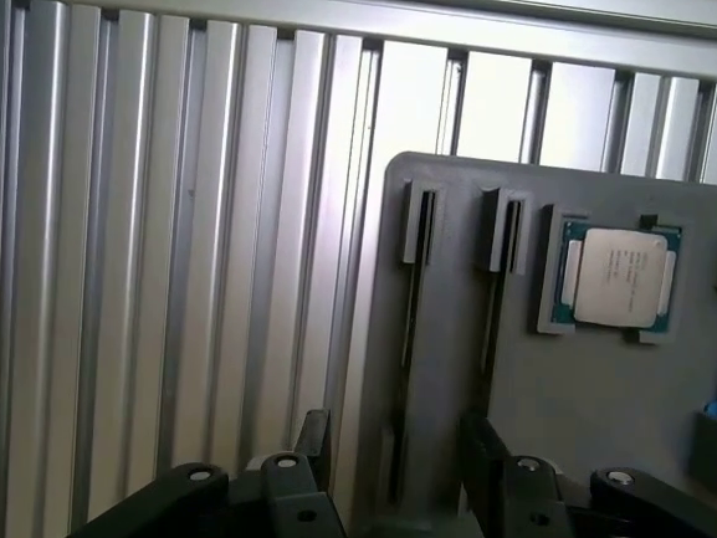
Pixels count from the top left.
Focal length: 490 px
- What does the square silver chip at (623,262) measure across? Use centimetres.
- 3.7 centimeters
